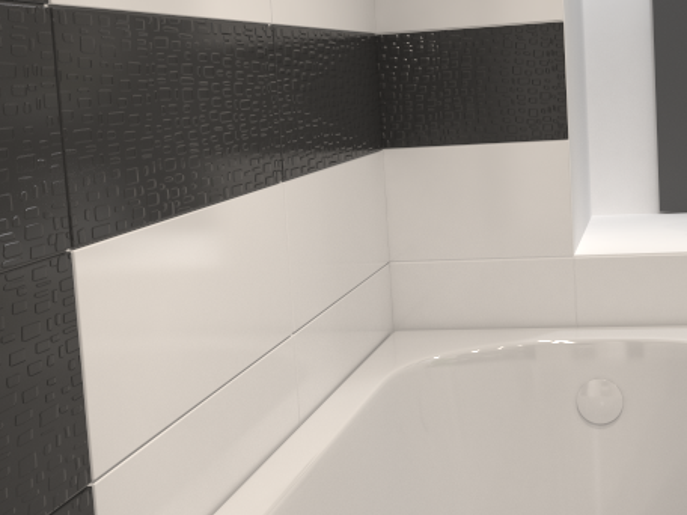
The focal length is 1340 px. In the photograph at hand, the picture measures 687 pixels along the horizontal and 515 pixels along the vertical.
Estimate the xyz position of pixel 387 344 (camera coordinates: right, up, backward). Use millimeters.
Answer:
(105, -204, -3152)

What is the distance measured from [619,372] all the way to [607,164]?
1.09 meters

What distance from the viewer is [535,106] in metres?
3.17

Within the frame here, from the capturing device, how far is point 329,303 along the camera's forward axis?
271cm

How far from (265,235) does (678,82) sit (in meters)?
1.99

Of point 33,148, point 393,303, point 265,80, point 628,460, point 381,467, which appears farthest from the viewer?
point 393,303

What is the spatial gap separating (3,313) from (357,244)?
1.64 m

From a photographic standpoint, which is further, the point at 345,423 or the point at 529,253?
the point at 529,253

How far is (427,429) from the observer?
116 inches

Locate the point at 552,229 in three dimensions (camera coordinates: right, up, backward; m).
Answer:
(0.50, 0.07, -3.21)

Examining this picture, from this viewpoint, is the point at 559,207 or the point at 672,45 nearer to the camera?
the point at 559,207

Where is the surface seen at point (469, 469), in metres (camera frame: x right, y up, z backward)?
(0.28, -0.48, -3.03)

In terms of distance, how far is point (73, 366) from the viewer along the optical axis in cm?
154

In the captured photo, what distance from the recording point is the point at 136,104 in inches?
68.9

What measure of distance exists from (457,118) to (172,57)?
1.43 m

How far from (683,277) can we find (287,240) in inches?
45.6

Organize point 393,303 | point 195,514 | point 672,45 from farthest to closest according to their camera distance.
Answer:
1. point 672,45
2. point 393,303
3. point 195,514

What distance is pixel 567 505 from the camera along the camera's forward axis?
3089 millimetres

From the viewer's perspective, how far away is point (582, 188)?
3600mm

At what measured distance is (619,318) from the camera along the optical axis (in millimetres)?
3199

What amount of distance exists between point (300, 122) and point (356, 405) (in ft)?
1.82

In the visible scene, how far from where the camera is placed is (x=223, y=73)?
2.10 meters

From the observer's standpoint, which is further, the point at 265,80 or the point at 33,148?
the point at 265,80
